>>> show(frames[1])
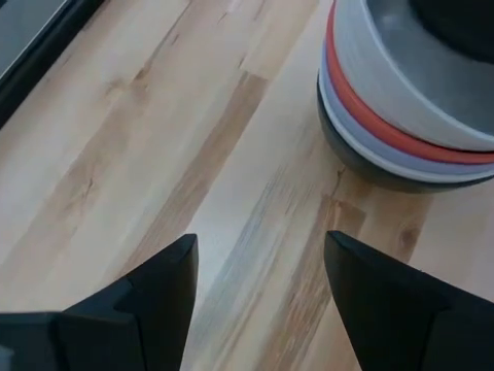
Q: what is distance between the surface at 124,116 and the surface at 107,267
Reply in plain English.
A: A straight line from the surface at 124,116 to the surface at 107,267 would be 5.8 inches long.
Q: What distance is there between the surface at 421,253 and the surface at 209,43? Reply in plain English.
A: The direct distance between the surface at 421,253 and the surface at 209,43 works out to 11.2 inches.
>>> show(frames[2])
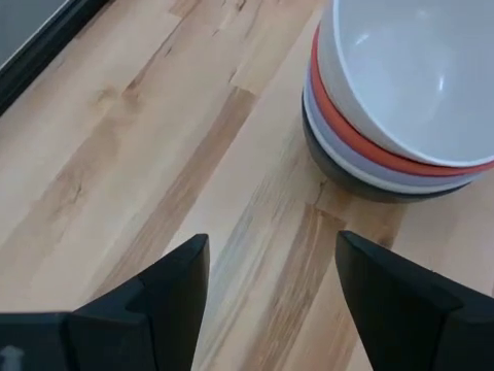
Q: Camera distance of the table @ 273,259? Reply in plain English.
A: Seen from the camera, the table @ 273,259 lies at a depth of 11.4 inches.
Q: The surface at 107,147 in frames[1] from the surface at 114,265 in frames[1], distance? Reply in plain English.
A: The Euclidean distance from the surface at 107,147 in frames[1] to the surface at 114,265 in frames[1] measures 4.5 inches.
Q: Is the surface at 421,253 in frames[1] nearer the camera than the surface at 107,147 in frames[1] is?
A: yes
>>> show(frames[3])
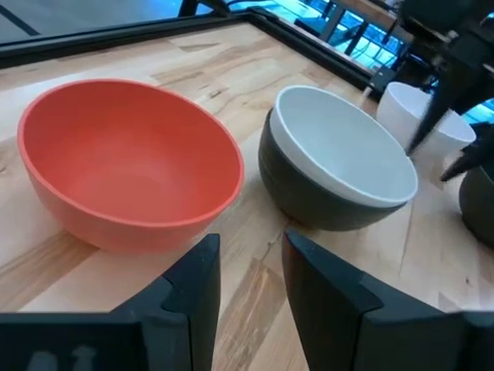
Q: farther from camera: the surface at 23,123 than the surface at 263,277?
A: no
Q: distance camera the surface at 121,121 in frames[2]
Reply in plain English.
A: The camera is separated from the surface at 121,121 in frames[2] by 13.3 inches.
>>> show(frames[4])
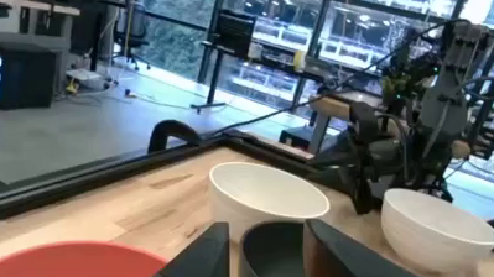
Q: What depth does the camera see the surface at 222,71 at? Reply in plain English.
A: The camera is separated from the surface at 222,71 by 177.7 inches.
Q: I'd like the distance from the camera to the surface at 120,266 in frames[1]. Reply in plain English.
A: In camera coordinates, the surface at 120,266 in frames[1] has a depth of 10.9 inches.
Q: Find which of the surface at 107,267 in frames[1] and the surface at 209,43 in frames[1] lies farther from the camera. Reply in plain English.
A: Of the surface at 107,267 in frames[1] and the surface at 209,43 in frames[1], the one sitting further away is the surface at 209,43 in frames[1].
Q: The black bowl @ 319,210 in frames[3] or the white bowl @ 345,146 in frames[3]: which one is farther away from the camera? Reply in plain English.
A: Ranking the black bowl @ 319,210 in frames[3] and the white bowl @ 345,146 in frames[3] by depth, the farther comes out as the white bowl.
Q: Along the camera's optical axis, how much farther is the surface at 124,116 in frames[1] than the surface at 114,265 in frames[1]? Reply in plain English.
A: The camera's distance to the surface at 124,116 in frames[1] is greater than its distance to the surface at 114,265 in frames[1] by 1.9 inches.
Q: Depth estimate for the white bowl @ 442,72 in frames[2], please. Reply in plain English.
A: The depth of the white bowl @ 442,72 in frames[2] is 9.7 inches.
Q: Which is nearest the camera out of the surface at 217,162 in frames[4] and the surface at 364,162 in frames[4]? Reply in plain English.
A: Looking at the surface at 217,162 in frames[4] and the surface at 364,162 in frames[4], the camera sits closer to the surface at 364,162 in frames[4].
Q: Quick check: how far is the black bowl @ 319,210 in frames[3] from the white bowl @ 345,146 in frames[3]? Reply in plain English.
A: The real-world distance between the black bowl @ 319,210 in frames[3] and the white bowl @ 345,146 in frames[3] is approximately 4.9 inches.
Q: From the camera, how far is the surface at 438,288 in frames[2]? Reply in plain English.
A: In camera coordinates, the surface at 438,288 in frames[2] has a depth of 2.6 inches.
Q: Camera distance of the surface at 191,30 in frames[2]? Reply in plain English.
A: The estimated depth of the surface at 191,30 in frames[2] from the camera is 15.2 inches.
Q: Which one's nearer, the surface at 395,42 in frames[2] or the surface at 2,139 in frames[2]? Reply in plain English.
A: Out of the surface at 395,42 in frames[2] and the surface at 2,139 in frames[2], closest to the camera is the surface at 395,42 in frames[2].
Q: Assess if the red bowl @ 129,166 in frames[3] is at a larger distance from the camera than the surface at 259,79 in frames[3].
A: no
